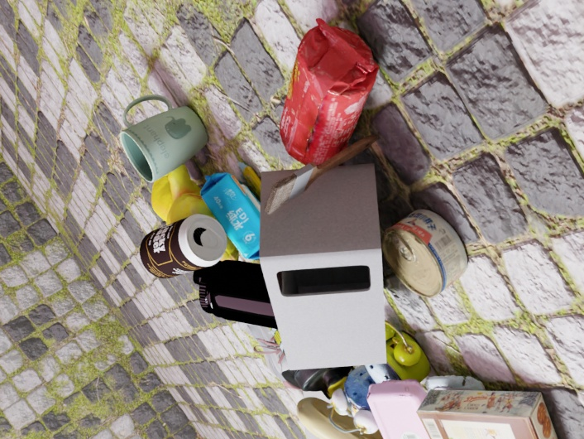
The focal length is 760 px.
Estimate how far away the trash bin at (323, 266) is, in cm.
83.3
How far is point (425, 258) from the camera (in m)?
0.763
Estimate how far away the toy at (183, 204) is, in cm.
116.1
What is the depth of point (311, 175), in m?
0.727
